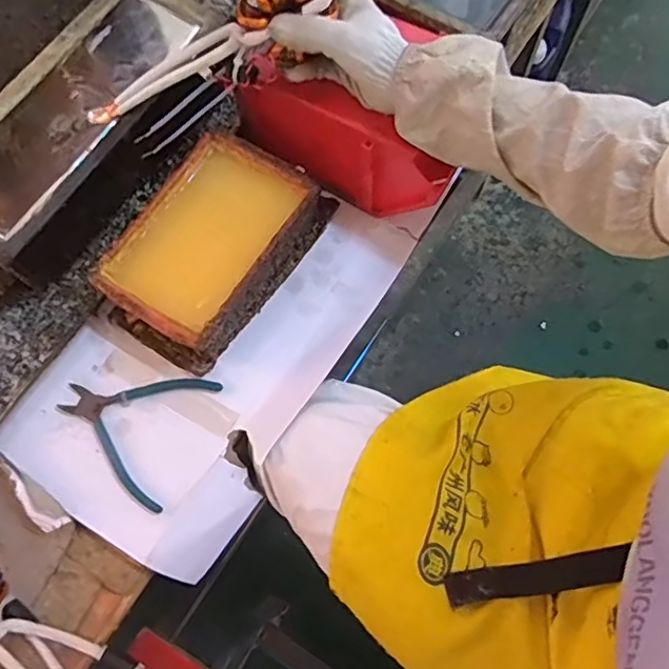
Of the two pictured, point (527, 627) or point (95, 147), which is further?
point (95, 147)

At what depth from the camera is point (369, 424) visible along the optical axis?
53.3 cm

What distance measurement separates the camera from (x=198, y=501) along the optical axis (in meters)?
0.538

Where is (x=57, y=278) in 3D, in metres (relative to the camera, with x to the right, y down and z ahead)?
(-0.285, -0.058, 0.606)

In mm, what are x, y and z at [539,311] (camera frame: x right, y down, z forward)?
(496, -55, 1429)

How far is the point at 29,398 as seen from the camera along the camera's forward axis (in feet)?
1.862

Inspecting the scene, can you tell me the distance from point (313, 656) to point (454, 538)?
627 millimetres

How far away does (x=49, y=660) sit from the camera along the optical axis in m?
0.504

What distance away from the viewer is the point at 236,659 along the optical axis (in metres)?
0.927

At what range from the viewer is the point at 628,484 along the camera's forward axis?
19.58 inches

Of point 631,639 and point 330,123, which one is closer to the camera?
point 631,639

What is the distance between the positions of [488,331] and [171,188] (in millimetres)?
1001

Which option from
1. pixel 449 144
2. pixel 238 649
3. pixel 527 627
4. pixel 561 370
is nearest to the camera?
pixel 527 627

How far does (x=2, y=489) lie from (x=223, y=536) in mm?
214

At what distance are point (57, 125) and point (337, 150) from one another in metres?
0.275

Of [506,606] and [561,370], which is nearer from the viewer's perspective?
[506,606]

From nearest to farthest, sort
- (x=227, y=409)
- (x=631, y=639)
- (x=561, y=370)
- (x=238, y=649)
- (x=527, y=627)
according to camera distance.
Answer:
1. (x=631, y=639)
2. (x=527, y=627)
3. (x=227, y=409)
4. (x=238, y=649)
5. (x=561, y=370)

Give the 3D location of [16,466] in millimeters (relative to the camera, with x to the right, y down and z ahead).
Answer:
(-292, 121, 540)

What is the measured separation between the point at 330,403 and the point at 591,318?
105.7 cm

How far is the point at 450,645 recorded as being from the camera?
45.9 cm

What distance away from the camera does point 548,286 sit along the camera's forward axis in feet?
4.677

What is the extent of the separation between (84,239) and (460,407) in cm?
42.9

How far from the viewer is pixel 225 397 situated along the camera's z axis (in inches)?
22.06
